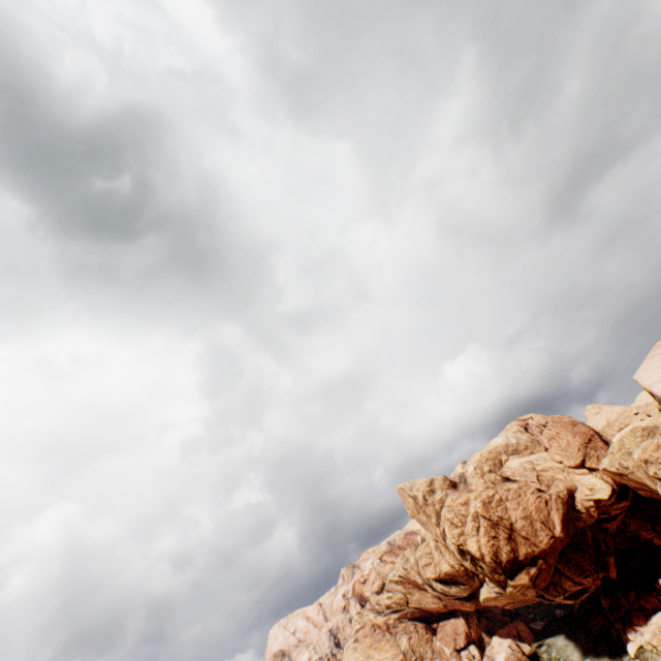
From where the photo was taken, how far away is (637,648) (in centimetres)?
5869

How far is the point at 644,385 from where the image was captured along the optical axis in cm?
710

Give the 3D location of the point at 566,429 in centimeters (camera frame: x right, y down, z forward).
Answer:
(5333, 2229, 7469)

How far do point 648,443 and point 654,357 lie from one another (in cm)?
6228

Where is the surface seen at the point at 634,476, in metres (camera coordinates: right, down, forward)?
(50.53, 24.28, 54.91)

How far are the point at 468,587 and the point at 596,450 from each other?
4268 centimetres

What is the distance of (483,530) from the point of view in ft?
205

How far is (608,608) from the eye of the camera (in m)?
64.9

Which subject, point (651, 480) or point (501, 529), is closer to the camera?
point (651, 480)

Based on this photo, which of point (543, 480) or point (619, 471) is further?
point (543, 480)

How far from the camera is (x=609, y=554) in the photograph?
6350 centimetres

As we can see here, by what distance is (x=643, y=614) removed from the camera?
61719 mm

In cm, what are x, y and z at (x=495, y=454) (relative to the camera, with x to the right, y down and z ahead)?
(3941, 2977, 7906)

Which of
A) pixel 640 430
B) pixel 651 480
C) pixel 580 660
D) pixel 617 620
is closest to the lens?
pixel 651 480

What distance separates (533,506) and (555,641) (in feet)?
131

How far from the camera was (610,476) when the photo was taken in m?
63.5

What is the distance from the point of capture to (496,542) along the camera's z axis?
61000mm

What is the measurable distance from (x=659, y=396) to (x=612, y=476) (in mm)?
78429

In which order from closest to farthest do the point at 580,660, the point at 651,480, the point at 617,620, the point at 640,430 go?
the point at 651,480 < the point at 640,430 < the point at 617,620 < the point at 580,660

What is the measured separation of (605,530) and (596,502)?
38.7ft

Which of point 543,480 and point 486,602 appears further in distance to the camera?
point 486,602

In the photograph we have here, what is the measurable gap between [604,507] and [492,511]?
23.8 m

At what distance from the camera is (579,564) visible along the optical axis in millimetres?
62969
